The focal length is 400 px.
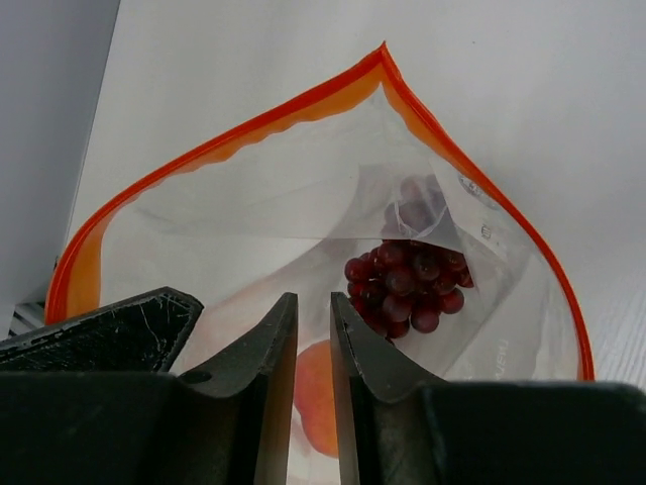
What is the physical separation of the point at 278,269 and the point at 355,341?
29.6 cm

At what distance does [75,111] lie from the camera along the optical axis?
0.553 m

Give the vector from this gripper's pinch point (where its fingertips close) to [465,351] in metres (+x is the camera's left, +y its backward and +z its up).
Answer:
(-0.108, -0.138, -0.056)

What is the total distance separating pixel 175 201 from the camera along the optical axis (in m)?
0.456

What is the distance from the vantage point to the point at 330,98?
366 mm

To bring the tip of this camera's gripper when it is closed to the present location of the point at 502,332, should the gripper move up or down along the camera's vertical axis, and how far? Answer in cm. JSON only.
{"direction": "down", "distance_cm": 4.3}

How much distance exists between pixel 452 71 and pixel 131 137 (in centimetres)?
37.6

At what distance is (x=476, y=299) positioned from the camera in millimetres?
281

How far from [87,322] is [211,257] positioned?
0.336m

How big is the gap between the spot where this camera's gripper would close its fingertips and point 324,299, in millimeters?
211

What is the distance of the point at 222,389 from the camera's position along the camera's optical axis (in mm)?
65

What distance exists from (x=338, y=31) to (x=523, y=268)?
261mm

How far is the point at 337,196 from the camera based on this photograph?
359 millimetres

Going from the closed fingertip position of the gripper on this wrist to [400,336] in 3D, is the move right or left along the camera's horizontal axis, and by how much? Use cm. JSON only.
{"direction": "right", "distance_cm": 5.8}

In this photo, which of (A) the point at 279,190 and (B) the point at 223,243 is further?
(B) the point at 223,243

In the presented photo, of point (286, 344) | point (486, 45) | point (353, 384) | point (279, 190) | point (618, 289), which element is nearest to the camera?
point (353, 384)

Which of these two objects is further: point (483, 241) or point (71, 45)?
point (71, 45)

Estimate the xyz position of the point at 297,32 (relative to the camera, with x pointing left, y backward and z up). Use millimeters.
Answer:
(25, -380, 206)

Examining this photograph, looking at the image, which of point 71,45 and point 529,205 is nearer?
point 529,205

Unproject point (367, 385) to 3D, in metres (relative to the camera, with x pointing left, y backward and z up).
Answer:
(-0.008, -0.068, -0.024)

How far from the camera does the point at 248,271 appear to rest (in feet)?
1.326

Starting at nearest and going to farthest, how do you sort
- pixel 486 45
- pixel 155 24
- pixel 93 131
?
pixel 486 45 → pixel 155 24 → pixel 93 131

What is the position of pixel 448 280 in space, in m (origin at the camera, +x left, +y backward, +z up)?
(-0.085, -0.268, -0.023)

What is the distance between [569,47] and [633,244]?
5.72 inches

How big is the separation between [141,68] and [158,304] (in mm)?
467

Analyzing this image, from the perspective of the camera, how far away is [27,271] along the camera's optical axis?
57.4 cm

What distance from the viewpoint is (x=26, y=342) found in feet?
0.307
